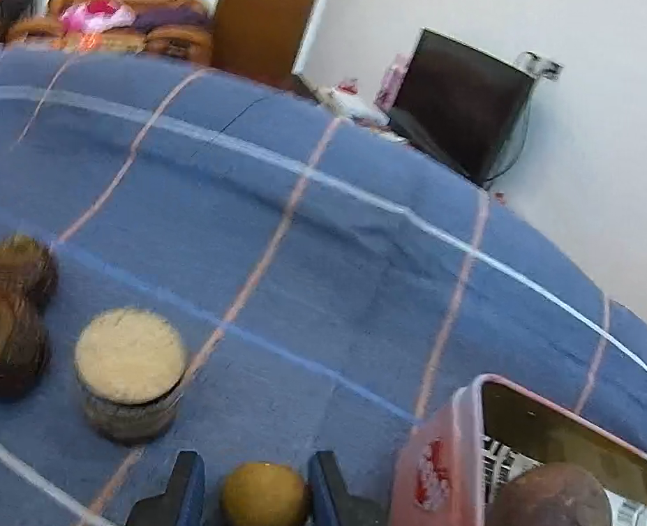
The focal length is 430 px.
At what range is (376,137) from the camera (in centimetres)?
22.8

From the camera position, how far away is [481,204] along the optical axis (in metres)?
0.219

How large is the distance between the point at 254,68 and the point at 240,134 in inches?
163.70

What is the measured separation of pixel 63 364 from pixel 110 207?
94mm

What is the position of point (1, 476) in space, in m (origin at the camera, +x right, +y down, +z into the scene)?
(-0.092, 0.058, 0.086)

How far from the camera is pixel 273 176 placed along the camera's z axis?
0.207 meters

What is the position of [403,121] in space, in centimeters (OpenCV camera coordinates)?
(37.1, -64.1, 183.9)

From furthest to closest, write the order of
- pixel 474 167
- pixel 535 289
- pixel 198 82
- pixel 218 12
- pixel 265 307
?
pixel 218 12, pixel 474 167, pixel 198 82, pixel 535 289, pixel 265 307

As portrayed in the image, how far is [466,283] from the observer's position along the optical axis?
0.200 metres

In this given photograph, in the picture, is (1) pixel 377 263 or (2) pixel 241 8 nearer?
(1) pixel 377 263

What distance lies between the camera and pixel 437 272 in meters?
0.200

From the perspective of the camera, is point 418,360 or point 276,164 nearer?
point 418,360

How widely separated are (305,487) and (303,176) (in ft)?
0.482

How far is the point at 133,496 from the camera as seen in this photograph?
101 millimetres

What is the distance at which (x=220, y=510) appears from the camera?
0.354 ft

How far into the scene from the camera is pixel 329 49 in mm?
3328

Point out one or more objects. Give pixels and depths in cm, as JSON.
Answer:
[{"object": "pink tin", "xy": [447, 473], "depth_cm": 10.8}, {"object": "blue checked tablecloth", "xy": [317, 236], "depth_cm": 20.0}, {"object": "small yellow-brown fruit", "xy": [265, 504], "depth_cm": 9.3}]

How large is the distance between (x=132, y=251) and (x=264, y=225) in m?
0.062
